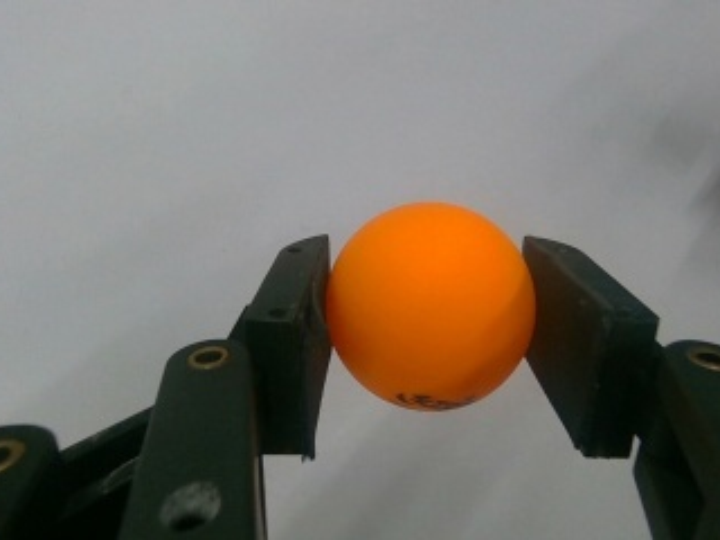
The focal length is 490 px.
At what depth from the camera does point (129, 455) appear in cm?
7.0

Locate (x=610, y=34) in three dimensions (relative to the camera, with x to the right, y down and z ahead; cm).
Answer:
(17.2, -16.1, 32.7)

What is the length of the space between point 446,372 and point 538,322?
0.080 ft

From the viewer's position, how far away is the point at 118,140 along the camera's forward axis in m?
0.230

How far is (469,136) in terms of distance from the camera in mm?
258

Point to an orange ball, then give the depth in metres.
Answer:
(428, 307), 0.081 metres

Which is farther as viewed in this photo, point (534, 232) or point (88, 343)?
point (534, 232)

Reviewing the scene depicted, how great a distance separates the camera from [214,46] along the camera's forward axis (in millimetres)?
273

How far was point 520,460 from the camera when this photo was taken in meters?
0.170

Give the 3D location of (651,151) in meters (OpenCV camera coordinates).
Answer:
(0.164, -0.067, 0.268)

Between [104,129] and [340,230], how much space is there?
12.3 cm

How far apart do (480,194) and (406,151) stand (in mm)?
43

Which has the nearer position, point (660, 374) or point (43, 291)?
point (660, 374)

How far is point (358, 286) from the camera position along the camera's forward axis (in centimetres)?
8.6

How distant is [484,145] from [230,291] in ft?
0.497

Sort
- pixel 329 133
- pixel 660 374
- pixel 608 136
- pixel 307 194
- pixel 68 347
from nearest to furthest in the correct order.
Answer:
pixel 660 374, pixel 68 347, pixel 307 194, pixel 329 133, pixel 608 136

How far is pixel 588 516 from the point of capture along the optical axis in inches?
6.41

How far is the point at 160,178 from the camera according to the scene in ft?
0.722
